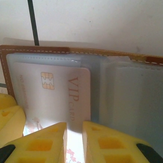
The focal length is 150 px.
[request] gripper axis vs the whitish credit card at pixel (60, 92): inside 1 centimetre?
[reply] No
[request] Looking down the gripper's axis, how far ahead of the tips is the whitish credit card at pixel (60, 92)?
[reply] Still 0.3 inches.
